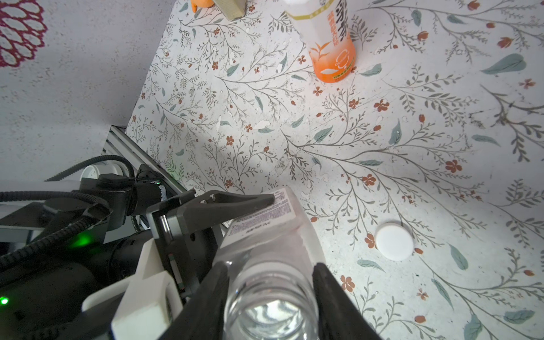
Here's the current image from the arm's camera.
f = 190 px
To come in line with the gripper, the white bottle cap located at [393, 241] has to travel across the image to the left.
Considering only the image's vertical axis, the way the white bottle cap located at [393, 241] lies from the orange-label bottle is down.
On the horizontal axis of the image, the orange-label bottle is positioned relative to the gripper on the right.
